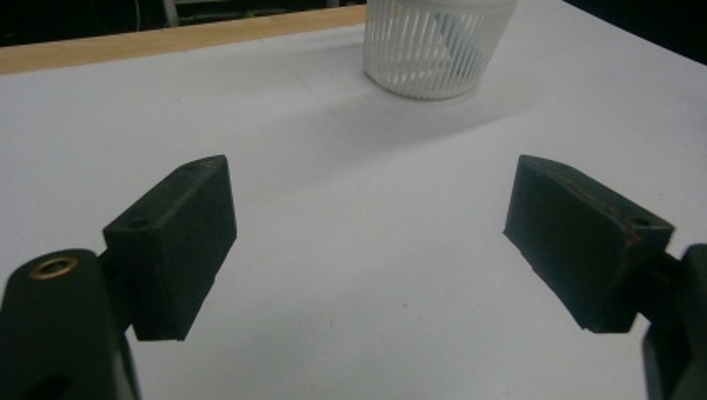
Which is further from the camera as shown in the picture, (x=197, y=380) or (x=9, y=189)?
(x=9, y=189)

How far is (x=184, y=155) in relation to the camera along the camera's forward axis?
254 millimetres

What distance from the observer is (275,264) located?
20.5cm

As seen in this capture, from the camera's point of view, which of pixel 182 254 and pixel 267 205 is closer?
pixel 182 254

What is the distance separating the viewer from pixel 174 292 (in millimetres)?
72

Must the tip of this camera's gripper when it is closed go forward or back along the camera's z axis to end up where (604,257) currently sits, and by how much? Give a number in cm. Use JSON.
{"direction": "back", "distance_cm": 3.4}

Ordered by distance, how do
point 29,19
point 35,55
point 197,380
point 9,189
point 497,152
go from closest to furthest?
point 197,380
point 9,189
point 497,152
point 35,55
point 29,19

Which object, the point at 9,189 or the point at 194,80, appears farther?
the point at 194,80

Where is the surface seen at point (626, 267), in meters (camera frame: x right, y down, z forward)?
(0.053, 0.013, 0.070)

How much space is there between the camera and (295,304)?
190 mm

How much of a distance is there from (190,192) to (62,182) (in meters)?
0.204

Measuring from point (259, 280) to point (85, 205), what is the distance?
0.383 ft

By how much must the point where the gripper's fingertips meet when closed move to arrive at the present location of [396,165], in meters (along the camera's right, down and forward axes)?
(0.027, -0.022, 0.170)

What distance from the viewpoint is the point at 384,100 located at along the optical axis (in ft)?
1.111

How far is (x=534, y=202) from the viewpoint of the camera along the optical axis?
94 mm

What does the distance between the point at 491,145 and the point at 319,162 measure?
15.2 centimetres

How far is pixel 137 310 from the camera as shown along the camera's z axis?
0.234 feet

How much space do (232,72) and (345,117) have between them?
4.74 inches

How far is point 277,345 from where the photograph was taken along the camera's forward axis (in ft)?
0.572

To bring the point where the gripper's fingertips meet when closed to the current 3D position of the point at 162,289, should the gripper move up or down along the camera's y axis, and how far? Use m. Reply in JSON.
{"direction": "down", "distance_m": 0.022}

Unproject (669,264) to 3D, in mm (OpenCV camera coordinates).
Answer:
(60, 12, 69)

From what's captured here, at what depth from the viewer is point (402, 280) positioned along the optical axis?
20.9 cm

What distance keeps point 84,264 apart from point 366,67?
1.082ft

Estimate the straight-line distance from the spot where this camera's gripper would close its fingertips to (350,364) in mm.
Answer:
106

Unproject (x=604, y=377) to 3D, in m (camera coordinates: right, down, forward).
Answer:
(0.130, 0.092, 0.186)

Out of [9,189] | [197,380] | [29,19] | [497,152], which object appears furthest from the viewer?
[29,19]

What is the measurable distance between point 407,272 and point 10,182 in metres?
0.246
